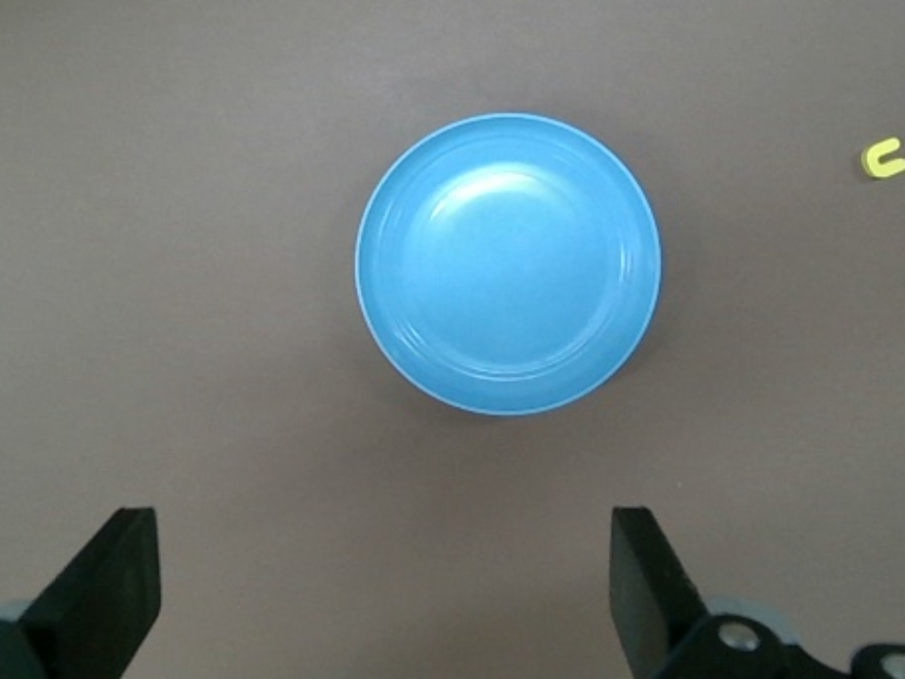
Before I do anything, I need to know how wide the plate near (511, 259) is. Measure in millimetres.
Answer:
198 mm
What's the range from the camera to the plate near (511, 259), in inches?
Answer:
20.5 in
